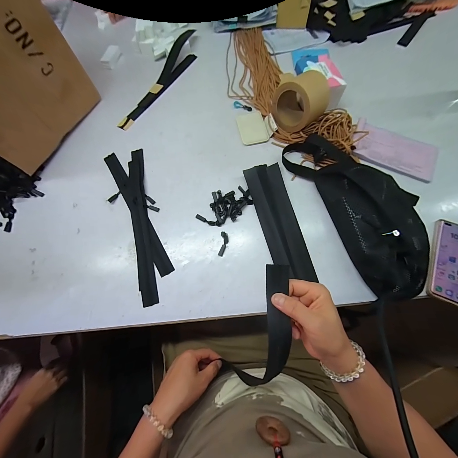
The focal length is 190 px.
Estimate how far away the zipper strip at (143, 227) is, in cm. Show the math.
Endpoints: (134, 151), (150, 306)
True size ≈ 35.1 cm
Size in the image = √((150 - 134)² + (306 - 151)²) = 156 px
Depth = focal length · true size / size in the image = 190 · 35.1 / 156 = 42.8 cm
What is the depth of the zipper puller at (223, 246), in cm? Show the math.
Endpoints: (224, 231), (221, 256)
True size ≈ 5.5 cm
Size in the image = √((224 - 221)² + (256 - 231)²) = 25 px
Depth = focal length · true size / size in the image = 190 · 5.5 / 25 = 41.8 cm
